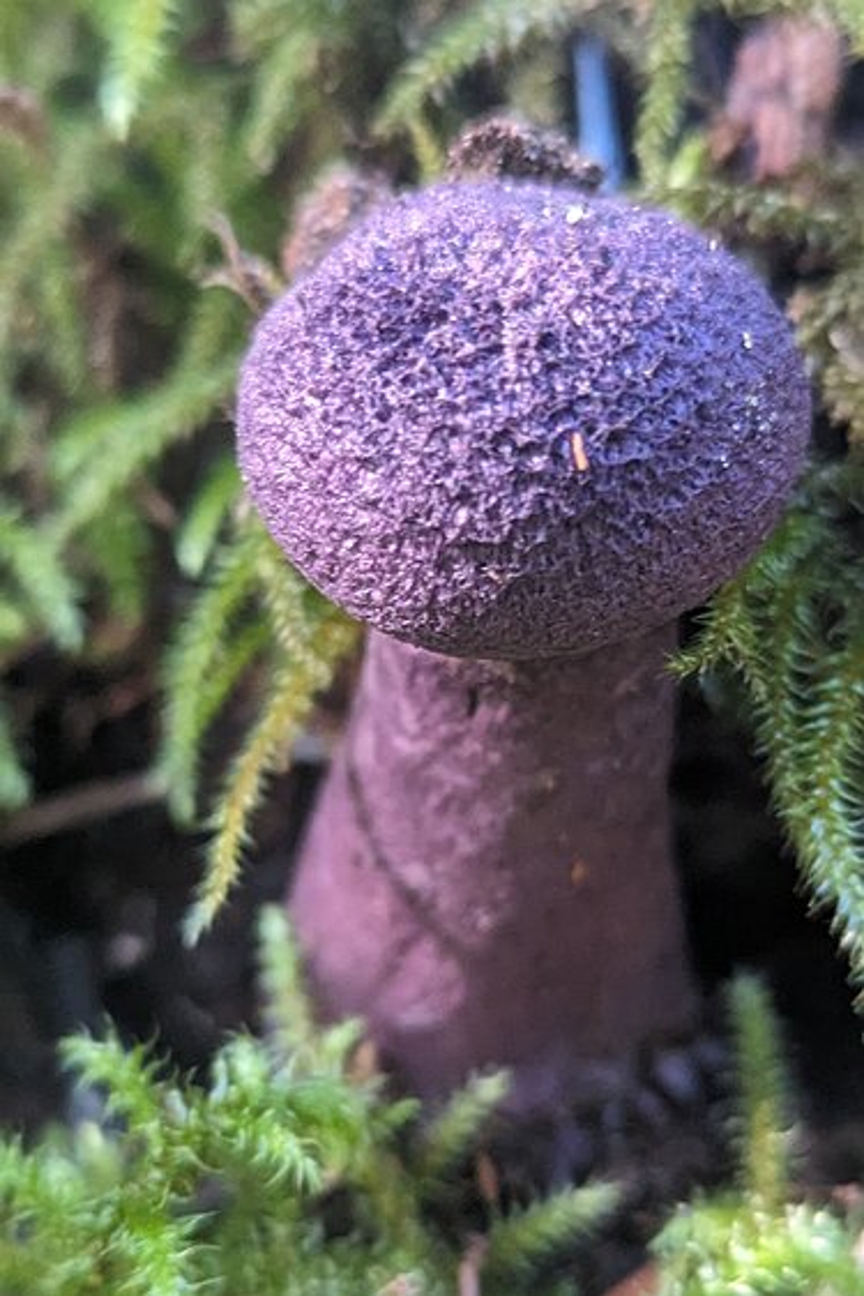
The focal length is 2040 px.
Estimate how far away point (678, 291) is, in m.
0.110
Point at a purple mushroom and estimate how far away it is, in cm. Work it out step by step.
Pixel: (510, 603)
Endpoints: (489, 1059), (537, 187)
Size in pixels = sqrt((537 - 489)**2 + (1059 - 187)**2) = 873 px
Actual size ~ 4.8 cm
Distance from the camera = focal length * actual size / size in pixels = 2040 * 4.8 / 873 = 11.2 cm
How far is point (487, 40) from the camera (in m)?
0.158
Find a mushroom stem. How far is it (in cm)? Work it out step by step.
Pixel: (498, 865)
Endpoints: (484, 1064), (517, 662)
Size in pixels = sqrt((517 - 484)**2 + (1064 - 662)**2) = 403 px
Actual size ~ 2.8 cm
Distance from the camera = focal length * actual size / size in pixels = 2040 * 2.8 / 403 = 14.2 cm
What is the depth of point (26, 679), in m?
0.187
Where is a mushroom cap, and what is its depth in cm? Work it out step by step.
Pixel: (524, 420)
Endpoints: (243, 434), (809, 407)
Size in pixels = sqrt((809 - 243)**2 + (434 - 407)**2) = 567 px
Actual size ~ 3.0 cm
Distance from the camera = focal length * actual size / size in pixels = 2040 * 3.0 / 567 = 10.8 cm
